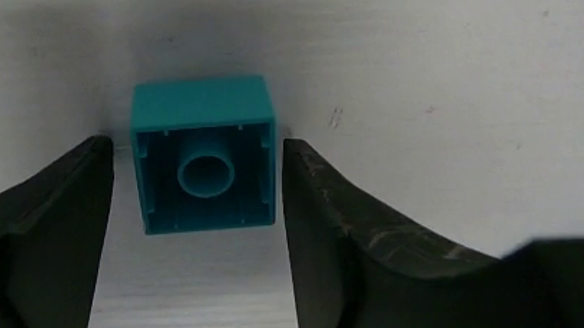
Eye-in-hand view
How wide does the teal-blue lego at pixel [204, 132] measure?
approximately 31 millimetres
